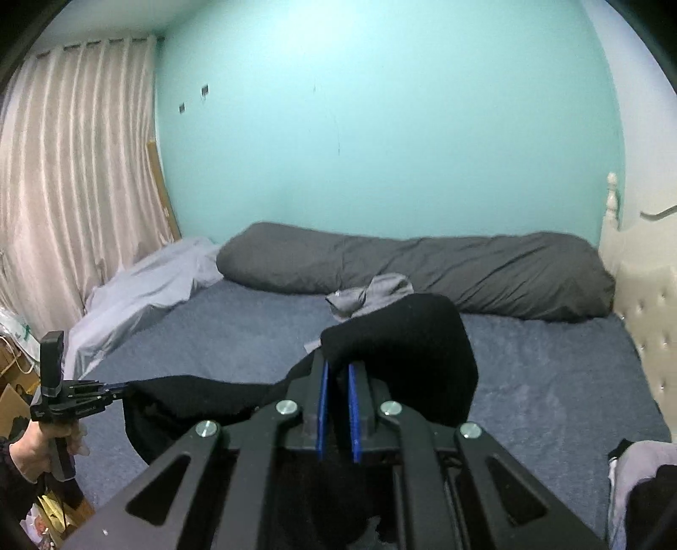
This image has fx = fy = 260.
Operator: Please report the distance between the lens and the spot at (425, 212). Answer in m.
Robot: 1.096
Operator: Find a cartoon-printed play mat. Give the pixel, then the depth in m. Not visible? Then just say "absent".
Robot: absent
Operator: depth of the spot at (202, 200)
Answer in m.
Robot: 1.629
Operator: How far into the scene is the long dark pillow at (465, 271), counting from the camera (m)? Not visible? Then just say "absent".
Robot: 0.868
